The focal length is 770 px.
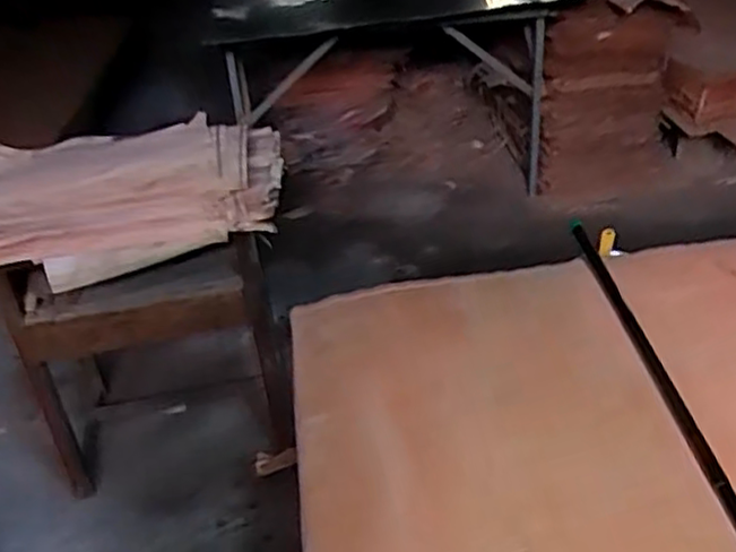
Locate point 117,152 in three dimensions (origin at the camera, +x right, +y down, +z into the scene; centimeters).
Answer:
(-60.8, -30.0, 188.4)

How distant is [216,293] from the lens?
6.167ft

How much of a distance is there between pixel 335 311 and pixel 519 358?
291 mm

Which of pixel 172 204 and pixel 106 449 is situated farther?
pixel 106 449

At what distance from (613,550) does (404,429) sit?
12.37 inches

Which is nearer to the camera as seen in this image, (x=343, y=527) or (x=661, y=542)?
(x=661, y=542)

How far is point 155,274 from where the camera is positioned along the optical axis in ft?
6.39

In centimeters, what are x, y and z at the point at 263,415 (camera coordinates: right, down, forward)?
(-30.4, 40.9, 226.2)

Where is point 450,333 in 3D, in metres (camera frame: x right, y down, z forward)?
(0.124, 0.086, 1.150)

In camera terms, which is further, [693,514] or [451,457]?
[451,457]

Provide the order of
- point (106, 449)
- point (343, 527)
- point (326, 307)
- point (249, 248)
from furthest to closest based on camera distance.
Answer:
point (106, 449), point (249, 248), point (326, 307), point (343, 527)

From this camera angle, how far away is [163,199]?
165.2cm

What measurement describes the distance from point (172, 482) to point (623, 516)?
146.2 centimetres

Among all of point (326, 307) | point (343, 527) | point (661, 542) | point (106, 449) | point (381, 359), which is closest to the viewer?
point (661, 542)

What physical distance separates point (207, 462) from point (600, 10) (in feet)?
6.18

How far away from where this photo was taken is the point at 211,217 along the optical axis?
1659 millimetres

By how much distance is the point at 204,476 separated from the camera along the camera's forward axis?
2012 millimetres

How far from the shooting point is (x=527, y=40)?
270.9 cm

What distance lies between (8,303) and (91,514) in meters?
0.58

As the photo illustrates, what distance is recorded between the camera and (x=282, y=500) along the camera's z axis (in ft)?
6.12

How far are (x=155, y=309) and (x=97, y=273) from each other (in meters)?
0.20

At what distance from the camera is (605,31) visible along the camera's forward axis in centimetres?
260.5

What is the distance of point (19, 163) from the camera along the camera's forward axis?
1.84 metres
